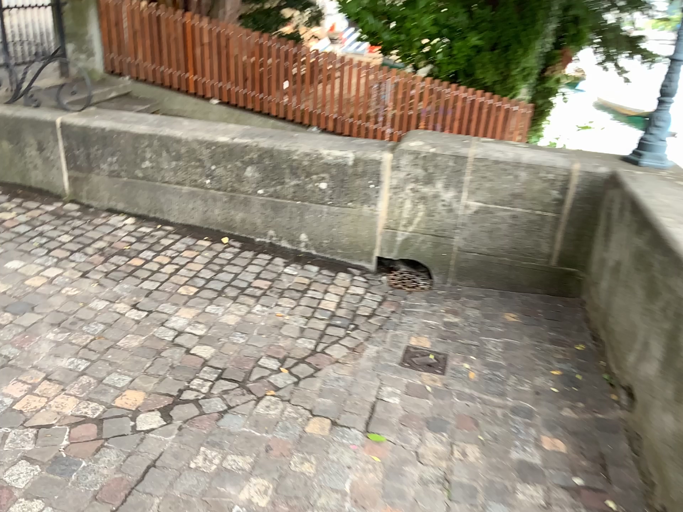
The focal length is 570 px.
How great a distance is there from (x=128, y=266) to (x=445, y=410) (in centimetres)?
187

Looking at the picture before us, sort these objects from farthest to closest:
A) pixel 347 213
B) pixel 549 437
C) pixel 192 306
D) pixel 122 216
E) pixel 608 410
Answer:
pixel 122 216
pixel 347 213
pixel 192 306
pixel 608 410
pixel 549 437

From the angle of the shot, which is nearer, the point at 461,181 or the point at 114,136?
the point at 461,181

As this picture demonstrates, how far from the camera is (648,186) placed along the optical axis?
2658 mm

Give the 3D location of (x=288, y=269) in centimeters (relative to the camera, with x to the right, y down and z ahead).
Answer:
(-28, 8, 336)

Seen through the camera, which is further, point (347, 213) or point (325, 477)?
point (347, 213)

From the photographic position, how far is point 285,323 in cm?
280

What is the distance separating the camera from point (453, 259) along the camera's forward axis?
11.2 ft

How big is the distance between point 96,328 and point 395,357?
1.35 m

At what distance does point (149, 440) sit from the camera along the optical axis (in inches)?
76.4

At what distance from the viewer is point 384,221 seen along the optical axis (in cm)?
342

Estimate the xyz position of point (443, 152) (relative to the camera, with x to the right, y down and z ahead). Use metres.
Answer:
(0.61, -0.59, 3.21)

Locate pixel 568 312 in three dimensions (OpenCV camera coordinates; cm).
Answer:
(130, 31, 315)

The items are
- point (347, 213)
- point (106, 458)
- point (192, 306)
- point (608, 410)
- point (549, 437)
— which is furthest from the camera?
point (347, 213)

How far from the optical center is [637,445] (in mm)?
2059

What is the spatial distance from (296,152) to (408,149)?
0.67 metres

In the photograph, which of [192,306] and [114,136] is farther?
[114,136]

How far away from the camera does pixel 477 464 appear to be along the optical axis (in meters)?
1.96

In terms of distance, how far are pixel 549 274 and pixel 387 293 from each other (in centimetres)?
97

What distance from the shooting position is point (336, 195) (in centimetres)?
343

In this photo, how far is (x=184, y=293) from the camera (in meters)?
2.92

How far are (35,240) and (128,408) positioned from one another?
163cm

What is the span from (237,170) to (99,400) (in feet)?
5.83
